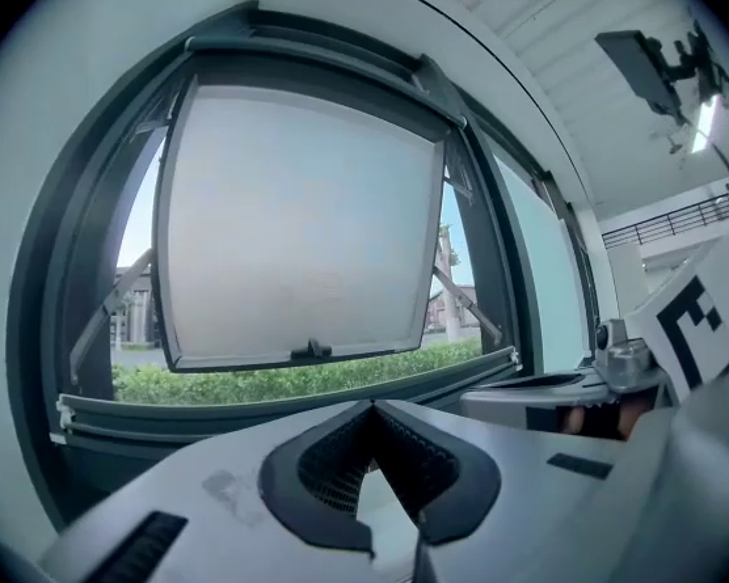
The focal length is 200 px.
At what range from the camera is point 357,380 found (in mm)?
1354

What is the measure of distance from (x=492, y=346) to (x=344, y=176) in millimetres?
618

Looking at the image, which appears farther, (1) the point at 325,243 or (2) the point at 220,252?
(1) the point at 325,243

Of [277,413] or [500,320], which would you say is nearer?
[277,413]

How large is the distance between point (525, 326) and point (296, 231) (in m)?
0.614

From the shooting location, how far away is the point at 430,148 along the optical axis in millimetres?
604

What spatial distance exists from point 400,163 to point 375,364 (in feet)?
4.403

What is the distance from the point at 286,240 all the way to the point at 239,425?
0.421 m

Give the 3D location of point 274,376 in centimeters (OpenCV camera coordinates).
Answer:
(-54.8, 51.2, 108.0)

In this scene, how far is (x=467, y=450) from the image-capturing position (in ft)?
0.163

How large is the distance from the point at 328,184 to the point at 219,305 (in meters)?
0.426

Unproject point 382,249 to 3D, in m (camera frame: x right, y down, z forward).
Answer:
(0.054, -0.130, 0.602)

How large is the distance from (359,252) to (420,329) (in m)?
0.351

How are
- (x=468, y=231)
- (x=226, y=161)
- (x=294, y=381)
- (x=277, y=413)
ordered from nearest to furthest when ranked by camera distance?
(x=277, y=413)
(x=226, y=161)
(x=468, y=231)
(x=294, y=381)

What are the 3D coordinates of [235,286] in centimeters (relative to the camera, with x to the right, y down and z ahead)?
(-32.4, -1.7, 45.0)

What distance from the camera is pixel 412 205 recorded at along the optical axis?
2.021ft

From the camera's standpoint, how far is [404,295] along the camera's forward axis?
663 millimetres

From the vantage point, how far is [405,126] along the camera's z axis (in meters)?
0.536

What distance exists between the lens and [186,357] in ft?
1.349

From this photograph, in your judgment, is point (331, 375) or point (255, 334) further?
point (331, 375)

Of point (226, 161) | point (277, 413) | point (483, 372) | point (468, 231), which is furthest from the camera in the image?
point (468, 231)

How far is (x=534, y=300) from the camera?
0.407m

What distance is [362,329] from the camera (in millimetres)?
618
